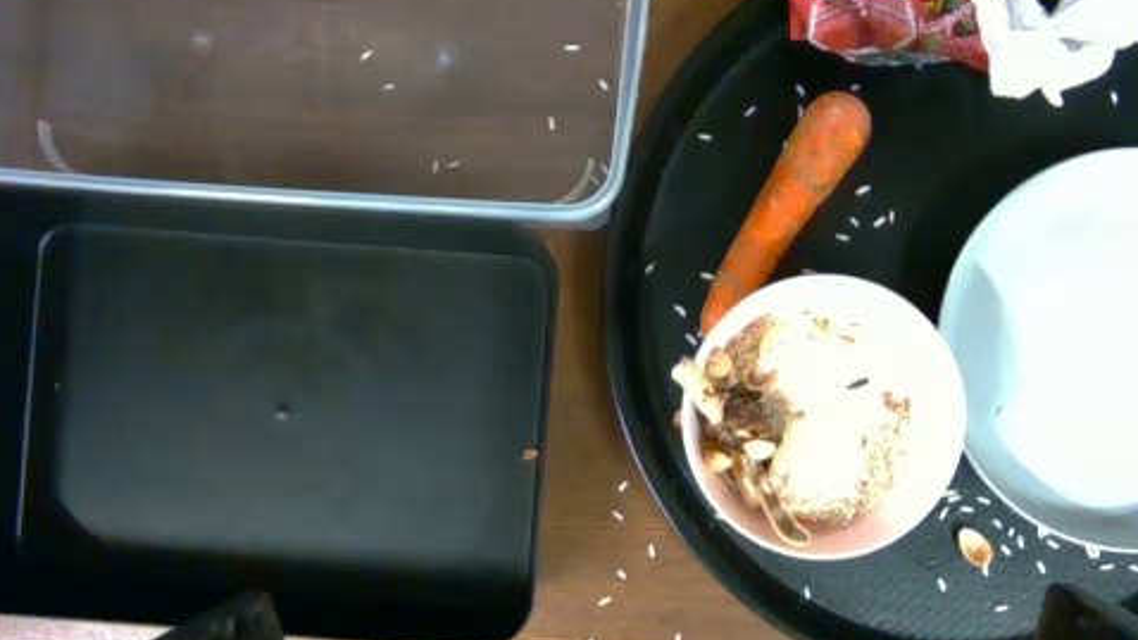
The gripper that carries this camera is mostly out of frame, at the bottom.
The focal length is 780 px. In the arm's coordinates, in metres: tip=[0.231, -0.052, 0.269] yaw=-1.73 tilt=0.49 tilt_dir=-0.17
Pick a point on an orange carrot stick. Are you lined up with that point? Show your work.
Orange carrot stick: pixel (789, 189)
Going straight down, the gripper lands at: (661, 446)
Error right in the picture ~ 0.057 m
Error up in the picture ~ 0.119 m
Picture right, in the arm's axes = (cos(yaw), sin(yaw)) = (cos(-1.73), sin(-1.73)) = (-0.159, -0.987)
Picture up, in the arm's axes = (-sin(yaw), cos(yaw)) = (0.987, -0.159)
Move = error right * picture right + error up * picture up = 0.057 * (-0.159, -0.987) + 0.119 * (0.987, -0.159) = (0.108, -0.075) m
Goal = tip + move = (0.231, -0.052) + (0.108, -0.075) = (0.339, -0.127) m
Distance to move = sqrt(0.108**2 + (-0.075)**2) = 0.131 m
Lined up (within 0.02 m)? 0.131 >= 0.02, so no
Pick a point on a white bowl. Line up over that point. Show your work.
White bowl: pixel (820, 412)
Going straight down, the gripper lands at: (661, 446)
Error right in the picture ~ 0.072 m
Error up in the picture ~ 0.018 m
Picture right, in the arm's axes = (cos(yaw), sin(yaw)) = (cos(-1.73), sin(-1.73)) = (-0.159, -0.987)
Picture up, in the arm's axes = (-sin(yaw), cos(yaw)) = (0.987, -0.159)
Move = error right * picture right + error up * picture up = 0.072 * (-0.159, -0.987) + 0.018 * (0.987, -0.159) = (0.006, -0.074) m
Goal = tip + move = (0.231, -0.052) + (0.006, -0.074) = (0.237, -0.126) m
Distance to move = sqrt(0.006**2 + (-0.074)**2) = 0.074 m
Lined up before moving (within 0.02 m)? 0.074 >= 0.02, so no
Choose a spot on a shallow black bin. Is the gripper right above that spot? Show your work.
Shallow black bin: pixel (260, 424)
Going straight down, the gripper lands at: (661, 446)
Error right in the picture ~ -0.197 m
Error up in the picture ~ 0.008 m
Picture right, in the arm's axes = (cos(yaw), sin(yaw)) = (cos(-1.73), sin(-1.73)) = (-0.159, -0.987)
Picture up, in the arm's axes = (-sin(yaw), cos(yaw)) = (0.987, -0.159)
Move = error right * picture right + error up * picture up = -0.197 * (-0.159, -0.987) + 0.008 * (0.987, -0.159) = (0.039, 0.193) m
Goal = tip + move = (0.231, -0.052) + (0.039, 0.193) = (0.270, 0.141) m
Distance to move = sqrt(0.039**2 + 0.193**2) = 0.197 m
Lined up (within 0.02 m)? 0.197 >= 0.02, so no
